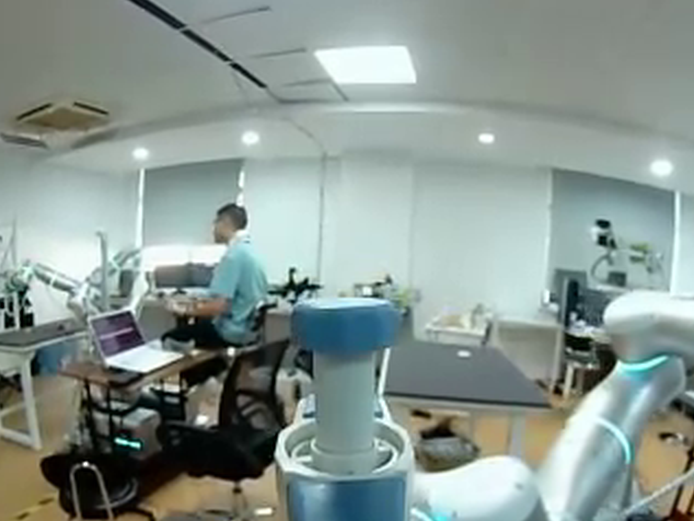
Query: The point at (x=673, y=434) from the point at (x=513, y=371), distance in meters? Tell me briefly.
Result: Close to 2.57 m.
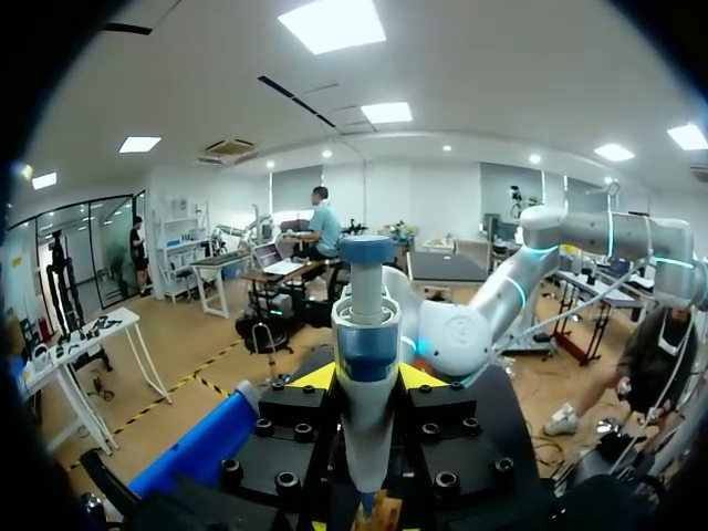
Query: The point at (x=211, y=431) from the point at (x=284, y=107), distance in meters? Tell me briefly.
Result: Close to 3.08 m.
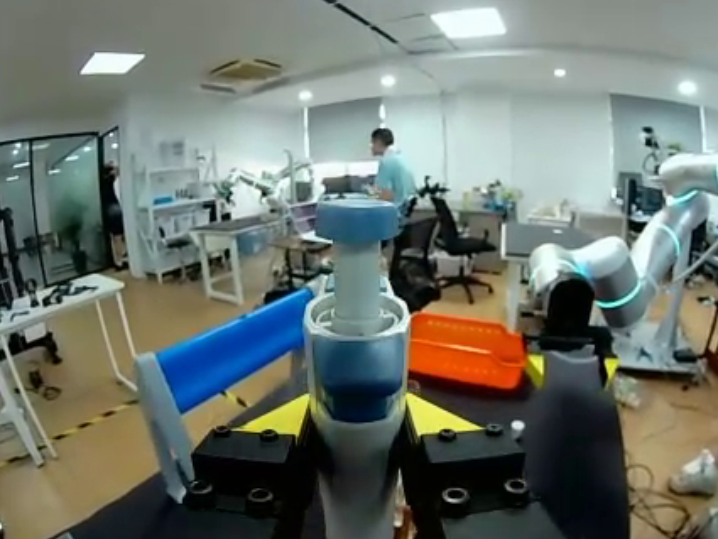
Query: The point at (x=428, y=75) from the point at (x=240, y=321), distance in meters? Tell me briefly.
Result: Close to 4.80 m.
